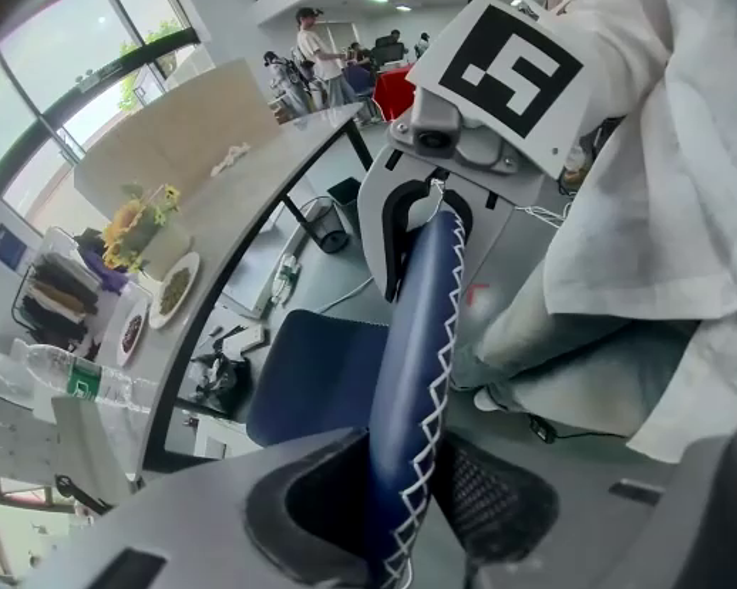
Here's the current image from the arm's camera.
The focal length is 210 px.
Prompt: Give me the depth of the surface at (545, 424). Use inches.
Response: 23.9 in

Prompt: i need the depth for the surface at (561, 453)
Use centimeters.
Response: 53.3 cm

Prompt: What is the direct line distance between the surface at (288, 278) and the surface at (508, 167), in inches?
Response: 54.2 in

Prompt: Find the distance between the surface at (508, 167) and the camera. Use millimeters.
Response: 104 mm

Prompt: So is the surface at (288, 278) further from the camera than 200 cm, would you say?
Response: No

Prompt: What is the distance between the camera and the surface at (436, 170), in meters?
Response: 0.128 m

